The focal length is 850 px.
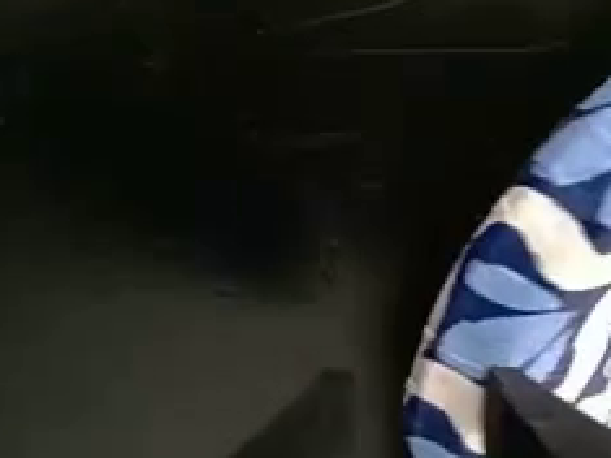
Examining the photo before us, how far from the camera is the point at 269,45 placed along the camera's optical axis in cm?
11.7

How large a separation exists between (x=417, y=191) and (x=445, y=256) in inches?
0.46

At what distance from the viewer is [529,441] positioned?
0.270ft

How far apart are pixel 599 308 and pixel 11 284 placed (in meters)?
0.085

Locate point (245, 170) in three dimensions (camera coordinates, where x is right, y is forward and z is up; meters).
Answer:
(-0.008, 0.124, 0.008)

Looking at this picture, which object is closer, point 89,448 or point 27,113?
point 27,113

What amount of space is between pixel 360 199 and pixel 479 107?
22 millimetres

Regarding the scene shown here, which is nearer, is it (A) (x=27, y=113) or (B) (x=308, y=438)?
(B) (x=308, y=438)

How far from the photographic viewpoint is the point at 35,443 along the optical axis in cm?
14.1

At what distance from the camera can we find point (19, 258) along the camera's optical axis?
12.8 centimetres

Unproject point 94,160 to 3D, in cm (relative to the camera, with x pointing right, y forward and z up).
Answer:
(-3.0, 12.3, 1.0)

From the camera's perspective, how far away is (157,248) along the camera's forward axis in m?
0.128

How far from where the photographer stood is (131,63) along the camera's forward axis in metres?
0.118

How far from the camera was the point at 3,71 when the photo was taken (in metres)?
0.118

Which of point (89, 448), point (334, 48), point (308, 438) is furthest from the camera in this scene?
point (89, 448)

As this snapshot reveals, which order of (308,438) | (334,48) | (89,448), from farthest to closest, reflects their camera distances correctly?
(89,448)
(334,48)
(308,438)

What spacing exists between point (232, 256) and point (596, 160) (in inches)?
2.21

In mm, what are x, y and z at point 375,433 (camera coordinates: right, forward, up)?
(12, 141, -34)

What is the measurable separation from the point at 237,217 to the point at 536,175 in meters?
0.046

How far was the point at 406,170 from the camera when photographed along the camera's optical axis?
124mm

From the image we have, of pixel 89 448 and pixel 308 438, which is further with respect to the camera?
pixel 89 448

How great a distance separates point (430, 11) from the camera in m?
0.116
